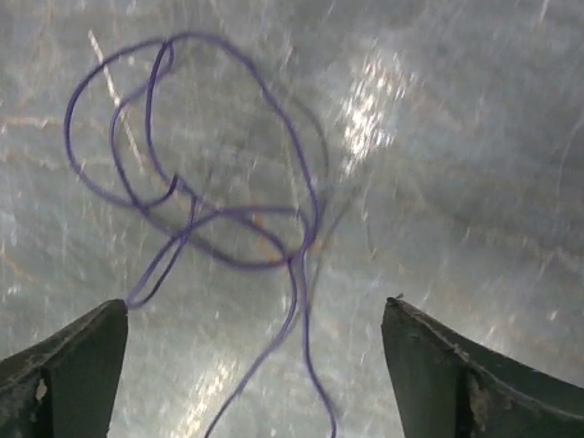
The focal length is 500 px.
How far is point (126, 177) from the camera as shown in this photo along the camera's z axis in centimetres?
24.0

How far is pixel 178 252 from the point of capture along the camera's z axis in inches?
9.27

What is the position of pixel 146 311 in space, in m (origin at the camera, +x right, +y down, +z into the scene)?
(-0.076, 0.048, 0.254)

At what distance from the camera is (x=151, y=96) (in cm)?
22.3

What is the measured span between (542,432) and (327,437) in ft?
0.550

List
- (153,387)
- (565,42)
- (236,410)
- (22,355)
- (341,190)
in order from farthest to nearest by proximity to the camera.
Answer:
(153,387) → (236,410) → (341,190) → (565,42) → (22,355)

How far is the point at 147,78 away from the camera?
22.2 centimetres

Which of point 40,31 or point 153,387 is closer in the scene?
point 40,31

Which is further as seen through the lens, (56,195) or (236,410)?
(56,195)

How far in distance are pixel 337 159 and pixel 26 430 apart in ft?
0.460

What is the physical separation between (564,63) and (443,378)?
106 millimetres

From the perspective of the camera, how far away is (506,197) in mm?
170

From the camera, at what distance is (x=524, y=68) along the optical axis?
0.160 metres

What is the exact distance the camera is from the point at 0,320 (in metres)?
0.315

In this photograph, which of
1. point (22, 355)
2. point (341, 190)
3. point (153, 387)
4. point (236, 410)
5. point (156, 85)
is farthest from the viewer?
point (153, 387)

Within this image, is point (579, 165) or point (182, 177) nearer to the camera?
point (579, 165)

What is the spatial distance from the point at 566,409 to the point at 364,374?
0.458 ft

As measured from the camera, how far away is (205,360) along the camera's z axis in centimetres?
24.3

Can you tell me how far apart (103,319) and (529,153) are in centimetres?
13.8

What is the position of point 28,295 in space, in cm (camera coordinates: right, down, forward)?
(-16.3, 4.7, 29.6)

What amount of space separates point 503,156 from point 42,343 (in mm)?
146

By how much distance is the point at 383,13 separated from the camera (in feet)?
0.572

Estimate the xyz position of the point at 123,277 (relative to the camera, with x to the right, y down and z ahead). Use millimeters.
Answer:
(-88, 31, 255)
